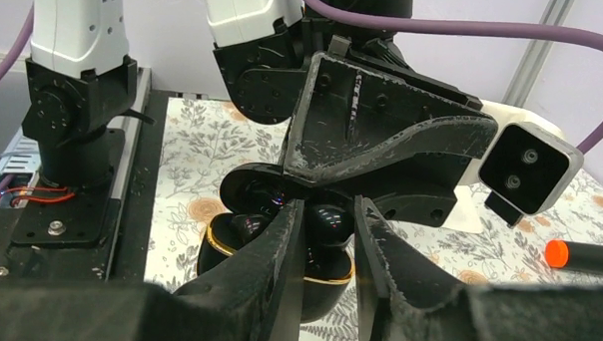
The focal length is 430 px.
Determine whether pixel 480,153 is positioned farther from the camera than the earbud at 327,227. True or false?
true

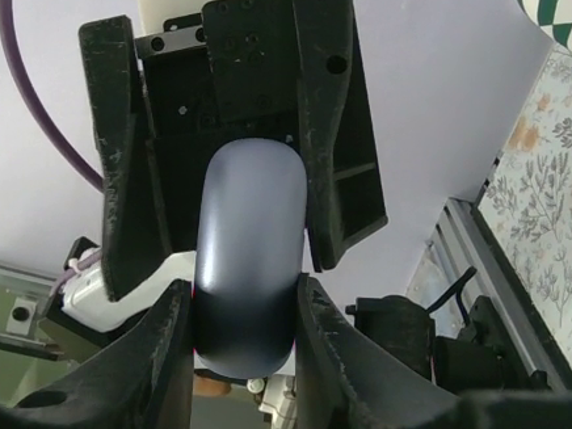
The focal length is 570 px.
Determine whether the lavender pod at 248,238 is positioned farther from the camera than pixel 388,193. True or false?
false

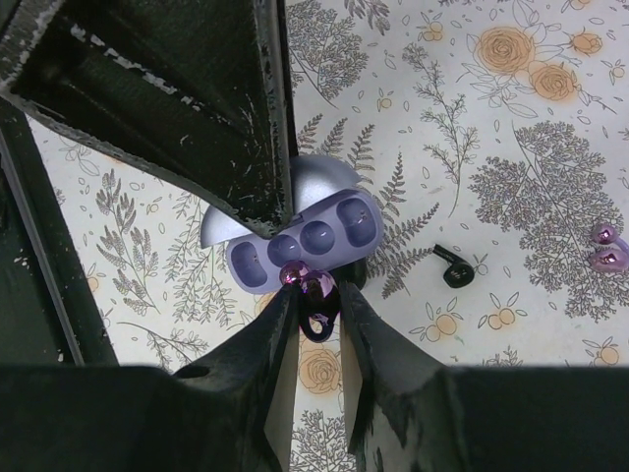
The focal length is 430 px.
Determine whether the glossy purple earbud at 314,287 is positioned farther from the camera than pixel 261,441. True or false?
true

